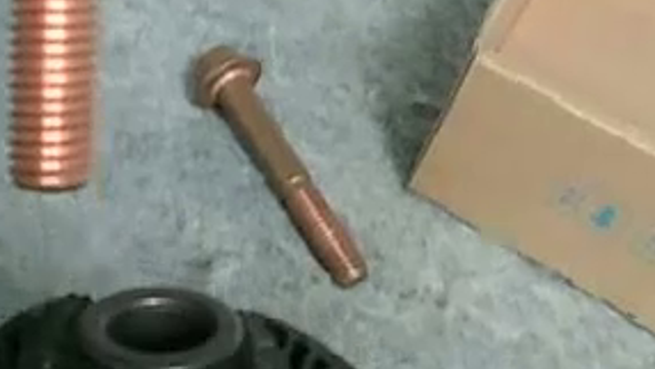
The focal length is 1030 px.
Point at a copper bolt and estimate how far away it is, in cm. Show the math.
Pixel: (225, 76)
Endpoints: (205, 53), (363, 258)
Size in pixels = √((363 - 205)² + (258 - 53)²) = 259 px
Real size ≈ 7.0 cm
Depth = focal length × real size / size in pixels = 1030 × 7.0 / 259 = 27.8 cm
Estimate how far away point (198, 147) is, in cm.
27.9
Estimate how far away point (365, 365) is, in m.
0.242
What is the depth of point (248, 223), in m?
0.264
